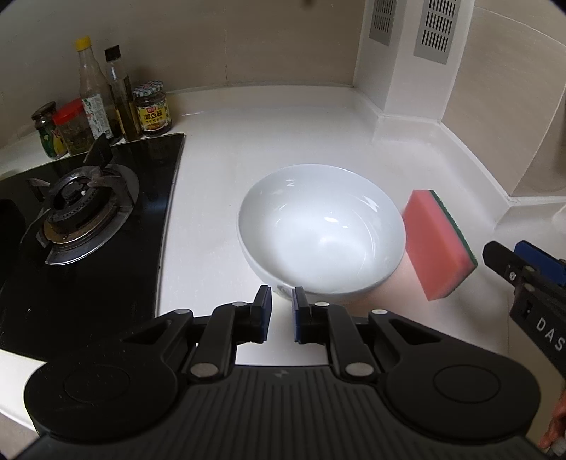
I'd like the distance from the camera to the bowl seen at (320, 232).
It's 302 mm away.
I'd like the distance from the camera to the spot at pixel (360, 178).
It's 273 mm away.
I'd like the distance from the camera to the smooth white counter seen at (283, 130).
It's 464 mm away.
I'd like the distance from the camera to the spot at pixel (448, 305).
It's 256 mm away.
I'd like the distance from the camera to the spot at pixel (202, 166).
It's 390 mm away.
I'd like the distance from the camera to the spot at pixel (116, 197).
It's 295 mm away.
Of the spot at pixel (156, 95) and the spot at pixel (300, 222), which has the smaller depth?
That's the spot at pixel (300, 222).
